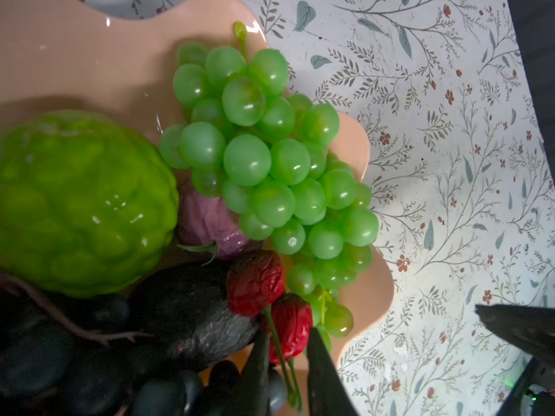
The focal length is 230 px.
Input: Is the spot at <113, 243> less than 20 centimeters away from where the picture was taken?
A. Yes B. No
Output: A
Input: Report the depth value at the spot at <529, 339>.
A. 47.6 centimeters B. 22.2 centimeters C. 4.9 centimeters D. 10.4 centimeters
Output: D
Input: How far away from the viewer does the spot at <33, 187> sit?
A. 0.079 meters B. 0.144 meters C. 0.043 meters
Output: A
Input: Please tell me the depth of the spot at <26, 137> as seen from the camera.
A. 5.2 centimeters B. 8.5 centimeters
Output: B
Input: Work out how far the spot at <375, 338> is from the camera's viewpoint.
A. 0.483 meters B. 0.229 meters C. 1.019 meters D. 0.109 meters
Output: B
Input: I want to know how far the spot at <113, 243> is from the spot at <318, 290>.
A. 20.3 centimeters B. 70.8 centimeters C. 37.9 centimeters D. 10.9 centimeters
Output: D
